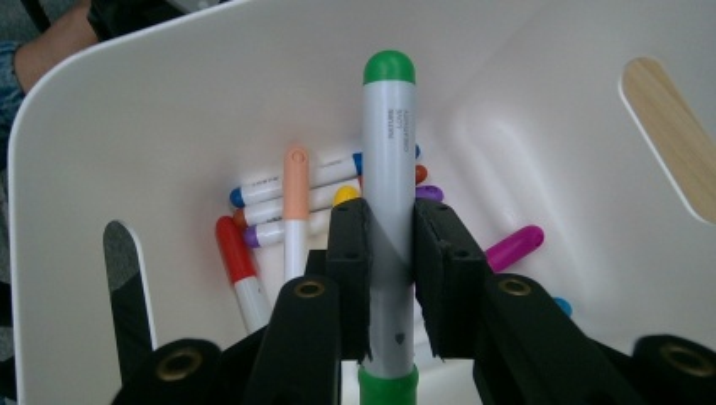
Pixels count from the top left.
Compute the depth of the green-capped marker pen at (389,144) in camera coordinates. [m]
0.091 metres
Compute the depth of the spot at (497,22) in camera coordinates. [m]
0.188 metres
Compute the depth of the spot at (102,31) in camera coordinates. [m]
0.199 metres
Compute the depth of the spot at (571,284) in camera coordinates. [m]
0.233 metres
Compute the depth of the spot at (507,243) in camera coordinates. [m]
0.239 metres
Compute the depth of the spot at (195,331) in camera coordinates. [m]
0.192 metres
